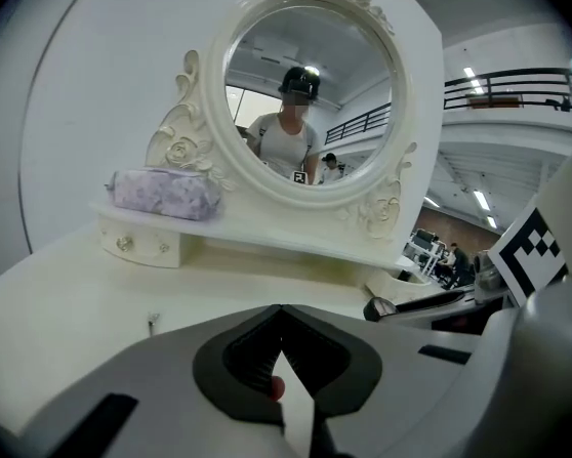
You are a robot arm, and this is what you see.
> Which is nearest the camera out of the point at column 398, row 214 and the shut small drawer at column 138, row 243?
The shut small drawer at column 138, row 243 is in front.
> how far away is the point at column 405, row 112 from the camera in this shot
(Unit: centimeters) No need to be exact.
I'd say 30 cm.
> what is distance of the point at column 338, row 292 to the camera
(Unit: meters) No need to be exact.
Close to 0.31 m.
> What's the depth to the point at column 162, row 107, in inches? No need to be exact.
Maybe 8 in.
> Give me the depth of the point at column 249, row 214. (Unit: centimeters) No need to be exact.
33 cm, roughly.
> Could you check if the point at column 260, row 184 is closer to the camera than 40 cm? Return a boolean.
true
